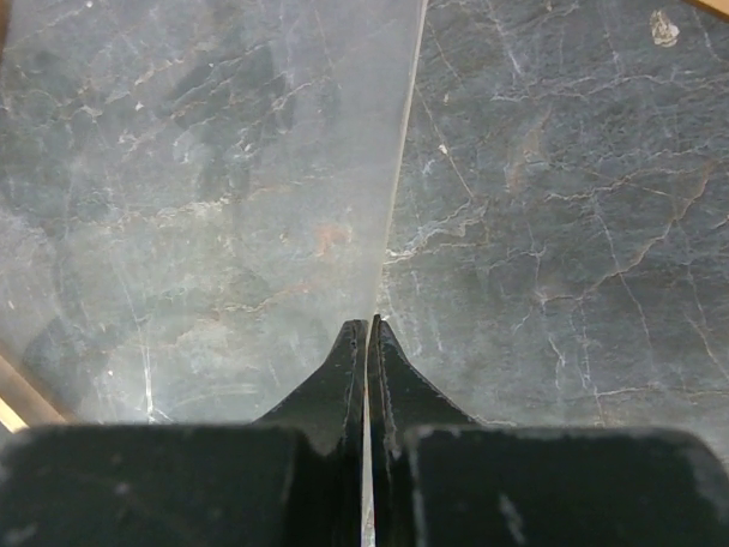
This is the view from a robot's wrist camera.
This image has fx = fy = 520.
Depth reading at the spot at pixel (175, 120)?
[a] 22.1 centimeters
[b] 15.1 centimeters
=> [a]
Please identify which of the spot at pixel (717, 341) and the spot at pixel (315, 242) is nearest the camera.
[a] the spot at pixel (717, 341)
[b] the spot at pixel (315, 242)
=> [a]
Can you measure the spot at pixel (317, 54) to the spot at pixel (175, 120)?
[a] 7.2 centimeters
[b] 10.3 centimeters
=> [a]
How far from the camera would you say the spot at pixel (612, 124) is?
[a] 8.1 centimeters
[b] 15.3 centimeters
=> [b]
Who's closer to the camera, the spot at pixel (317, 54) or the spot at pixel (29, 419)?
[a] the spot at pixel (317, 54)
[b] the spot at pixel (29, 419)
=> [a]
What's the distance from my viewpoint to the spot at pixel (429, 311)?
[a] 37.3 centimeters
[b] 145.3 centimeters
[c] 73.6 centimeters
[d] 18.9 centimeters
=> [d]
